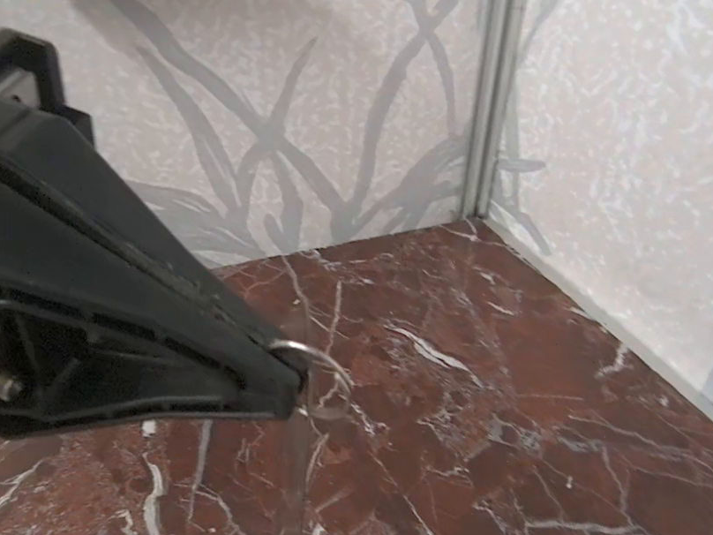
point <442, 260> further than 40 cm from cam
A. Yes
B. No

A. Yes

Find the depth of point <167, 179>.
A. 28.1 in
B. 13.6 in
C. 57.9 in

A. 28.1 in

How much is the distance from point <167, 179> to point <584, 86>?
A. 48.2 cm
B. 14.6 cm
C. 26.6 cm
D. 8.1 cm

A. 48.2 cm

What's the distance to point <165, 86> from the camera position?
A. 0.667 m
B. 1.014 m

A. 0.667 m

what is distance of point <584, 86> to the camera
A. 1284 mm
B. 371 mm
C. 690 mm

C. 690 mm

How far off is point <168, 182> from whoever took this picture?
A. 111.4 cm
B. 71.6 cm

B. 71.6 cm

